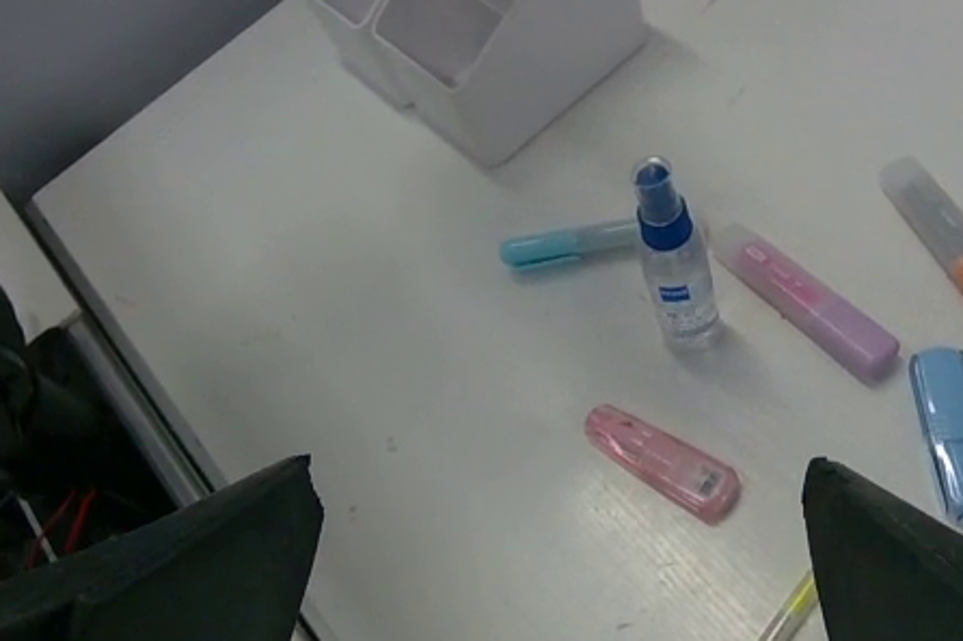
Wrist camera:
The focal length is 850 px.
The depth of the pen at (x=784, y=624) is 14.7 inches.
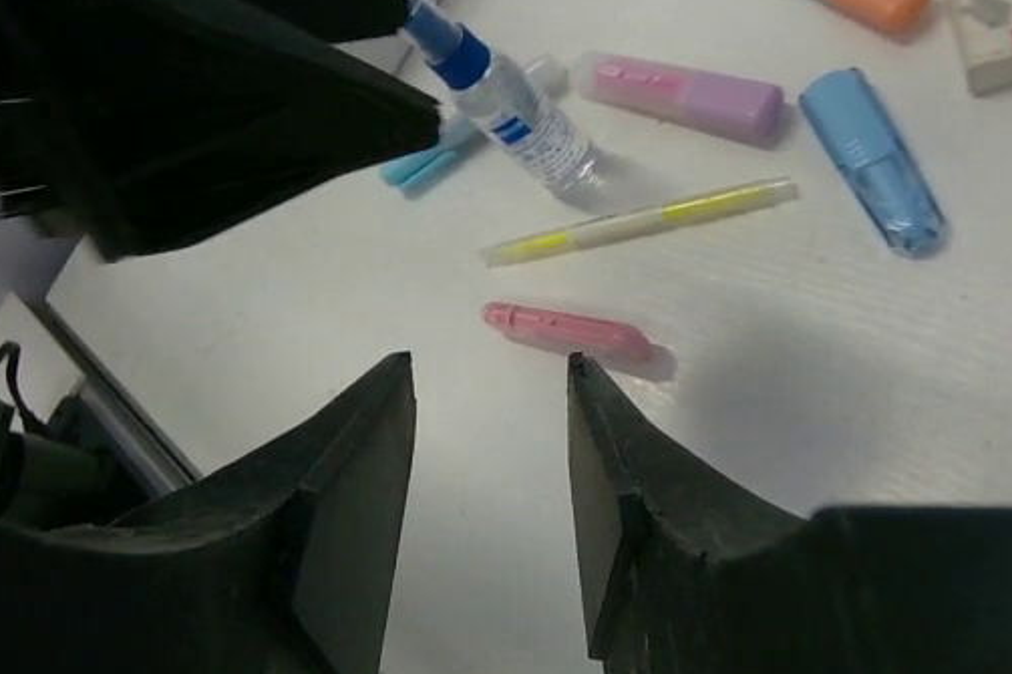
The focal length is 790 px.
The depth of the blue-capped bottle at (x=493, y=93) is 12.8 inches.
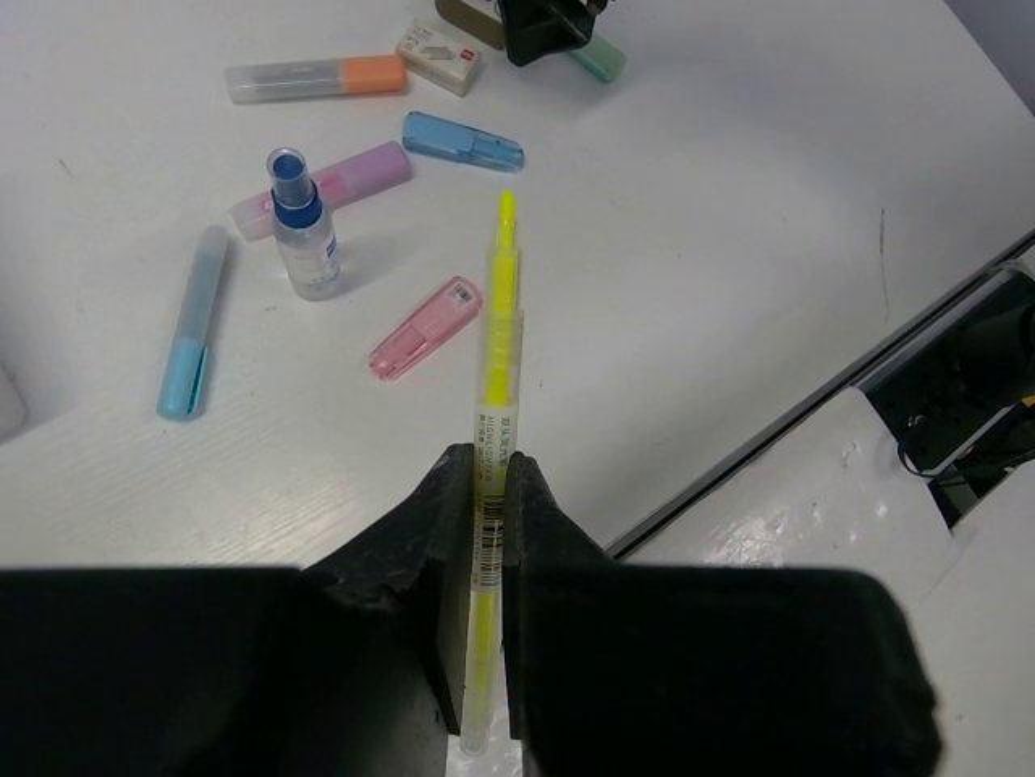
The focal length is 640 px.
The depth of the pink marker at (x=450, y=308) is 16.1 inches.
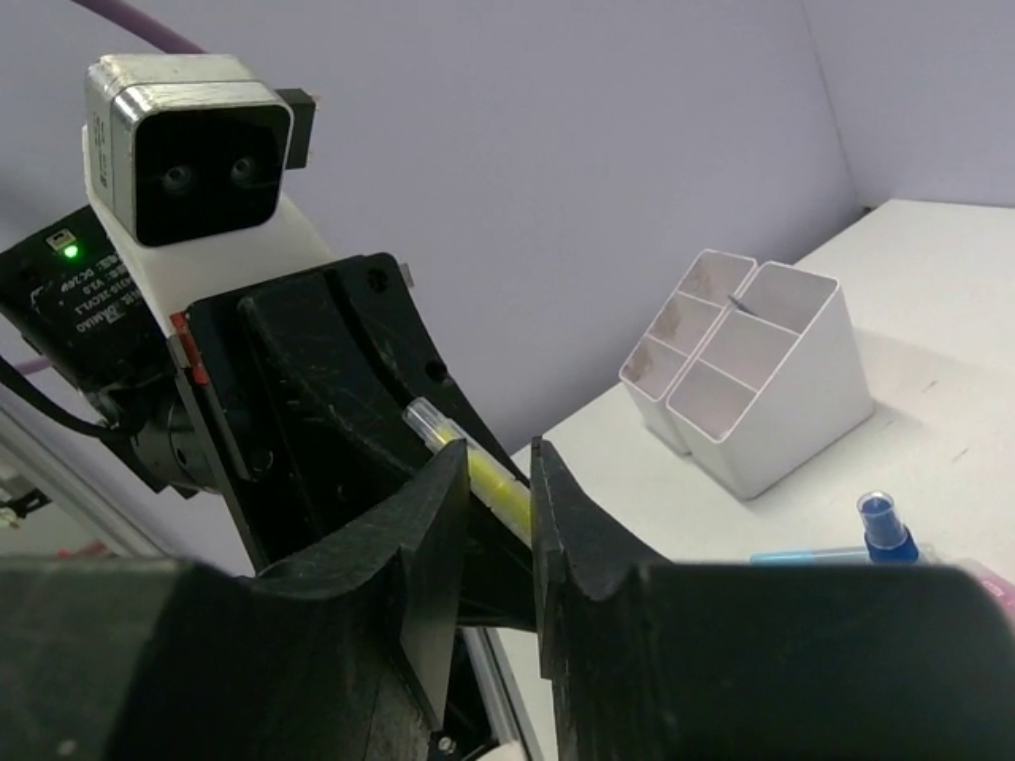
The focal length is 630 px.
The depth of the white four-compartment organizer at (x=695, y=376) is 22.6 inches.
